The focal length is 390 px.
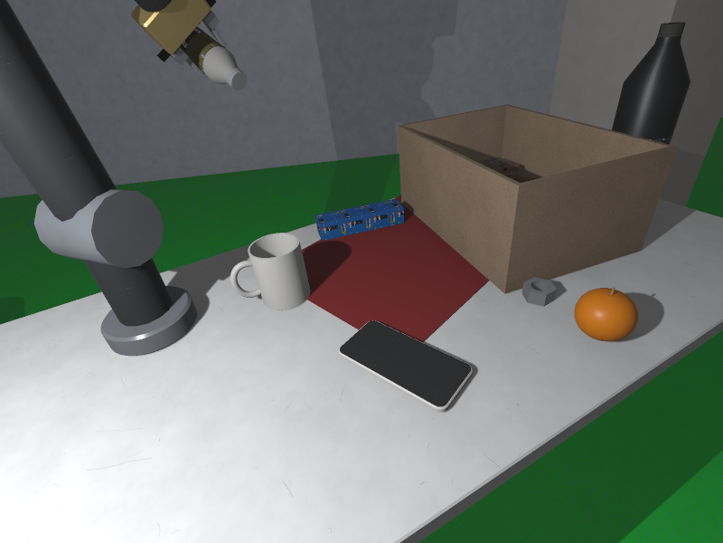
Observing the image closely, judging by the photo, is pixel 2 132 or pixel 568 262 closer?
pixel 2 132

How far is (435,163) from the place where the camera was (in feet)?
2.235

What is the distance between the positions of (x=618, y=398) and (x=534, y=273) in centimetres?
20.2

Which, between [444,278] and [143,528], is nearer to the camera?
[143,528]

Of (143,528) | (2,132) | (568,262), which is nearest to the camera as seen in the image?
(143,528)

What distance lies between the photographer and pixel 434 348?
0.491 m

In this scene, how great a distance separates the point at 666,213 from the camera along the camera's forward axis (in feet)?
2.401

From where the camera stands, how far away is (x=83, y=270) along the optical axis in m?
2.022

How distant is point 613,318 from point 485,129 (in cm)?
54.5

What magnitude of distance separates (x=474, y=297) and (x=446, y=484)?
28.8 centimetres

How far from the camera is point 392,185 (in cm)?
256.4

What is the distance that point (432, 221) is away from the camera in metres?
0.754

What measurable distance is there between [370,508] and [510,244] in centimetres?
36.9

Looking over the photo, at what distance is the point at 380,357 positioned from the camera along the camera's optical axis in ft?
1.600

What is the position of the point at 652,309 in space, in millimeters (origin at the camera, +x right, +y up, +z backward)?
(394, -51, -525)

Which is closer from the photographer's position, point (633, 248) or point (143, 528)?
point (143, 528)

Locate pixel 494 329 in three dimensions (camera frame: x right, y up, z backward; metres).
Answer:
(0.179, -0.078, -0.522)

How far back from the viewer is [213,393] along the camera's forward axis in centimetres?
48.0

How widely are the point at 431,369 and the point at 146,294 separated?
0.397m

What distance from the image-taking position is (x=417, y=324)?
54.4 cm

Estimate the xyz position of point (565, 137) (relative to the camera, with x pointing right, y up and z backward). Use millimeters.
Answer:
(375, 247, -714)

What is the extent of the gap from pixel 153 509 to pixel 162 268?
1.795 metres

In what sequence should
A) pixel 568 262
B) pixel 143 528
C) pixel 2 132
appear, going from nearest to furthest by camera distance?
pixel 143 528
pixel 2 132
pixel 568 262
